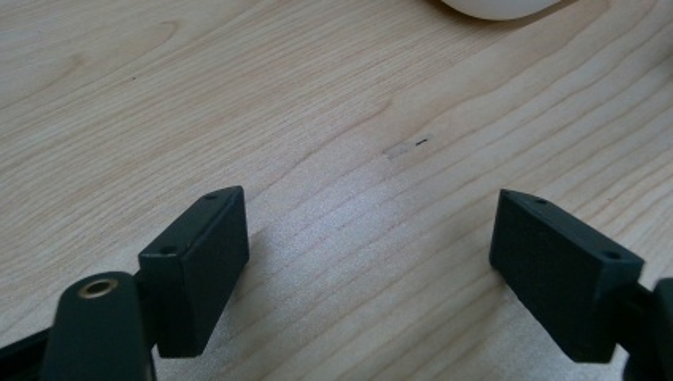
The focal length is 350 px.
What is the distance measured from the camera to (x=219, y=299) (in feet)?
0.245

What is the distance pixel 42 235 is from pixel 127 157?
0.113 ft

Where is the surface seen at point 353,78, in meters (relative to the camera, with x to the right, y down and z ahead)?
(0.007, -0.046, 0.140)

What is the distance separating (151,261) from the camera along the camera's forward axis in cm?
6.0

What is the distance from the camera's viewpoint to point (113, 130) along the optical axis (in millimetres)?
126

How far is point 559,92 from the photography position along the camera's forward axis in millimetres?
137

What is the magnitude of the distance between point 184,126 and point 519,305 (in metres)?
0.126

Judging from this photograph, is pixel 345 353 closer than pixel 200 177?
Yes

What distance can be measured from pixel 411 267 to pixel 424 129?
0.053m

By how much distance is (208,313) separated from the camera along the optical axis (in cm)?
6.9

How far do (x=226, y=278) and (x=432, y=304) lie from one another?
5.7cm

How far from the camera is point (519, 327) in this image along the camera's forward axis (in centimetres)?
9.4

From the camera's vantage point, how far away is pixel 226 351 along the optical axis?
92 mm

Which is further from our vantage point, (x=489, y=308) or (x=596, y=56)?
(x=596, y=56)

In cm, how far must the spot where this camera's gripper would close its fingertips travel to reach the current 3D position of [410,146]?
3.0

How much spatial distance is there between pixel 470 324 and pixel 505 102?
8.7cm

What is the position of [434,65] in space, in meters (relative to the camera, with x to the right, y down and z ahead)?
(0.041, -0.052, 0.143)

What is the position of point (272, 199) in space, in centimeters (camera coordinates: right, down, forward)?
(-2.1, 0.3, 11.3)

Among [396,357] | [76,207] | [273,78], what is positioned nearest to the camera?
[396,357]

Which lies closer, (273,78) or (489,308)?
(489,308)

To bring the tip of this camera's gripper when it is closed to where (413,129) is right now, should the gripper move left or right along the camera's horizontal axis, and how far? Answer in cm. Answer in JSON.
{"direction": "right", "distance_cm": 1.9}

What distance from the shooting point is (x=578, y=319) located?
0.208ft

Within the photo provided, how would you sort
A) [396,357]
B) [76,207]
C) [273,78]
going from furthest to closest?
[273,78] → [76,207] → [396,357]

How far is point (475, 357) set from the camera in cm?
9.1

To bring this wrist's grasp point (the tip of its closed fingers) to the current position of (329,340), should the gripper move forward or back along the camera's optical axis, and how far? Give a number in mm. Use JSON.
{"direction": "back", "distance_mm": 21}

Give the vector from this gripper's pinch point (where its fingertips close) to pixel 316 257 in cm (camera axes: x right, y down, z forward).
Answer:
(-1.6, 1.3, -1.0)

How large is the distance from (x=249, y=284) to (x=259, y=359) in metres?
0.020
